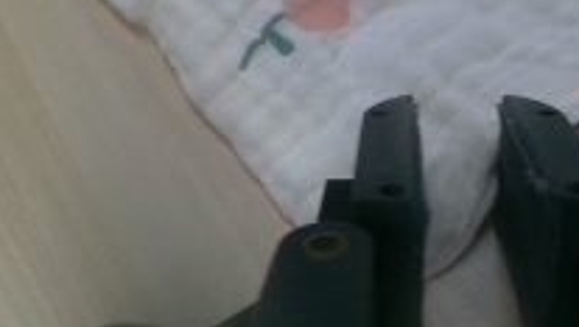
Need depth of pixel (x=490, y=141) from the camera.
~95 mm.
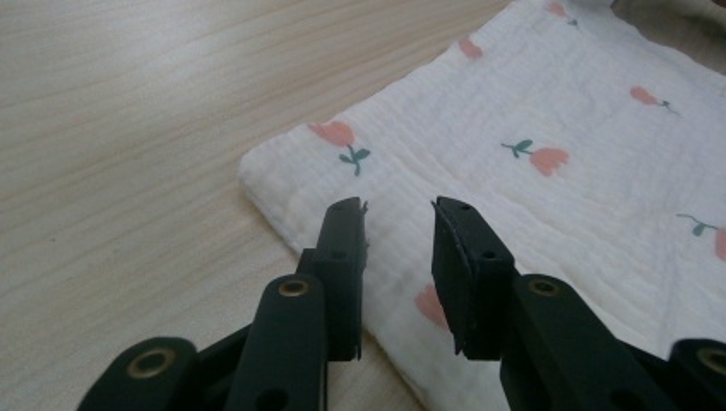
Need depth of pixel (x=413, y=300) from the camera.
~97 mm.
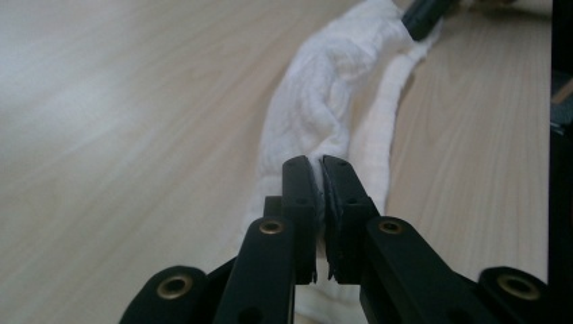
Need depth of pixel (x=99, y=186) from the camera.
~170 mm.
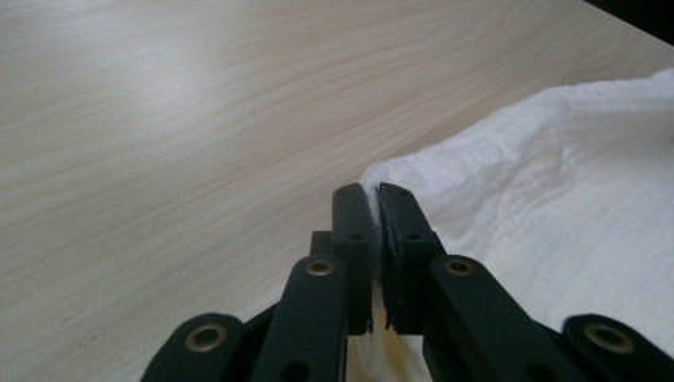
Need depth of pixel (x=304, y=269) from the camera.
~71 mm.
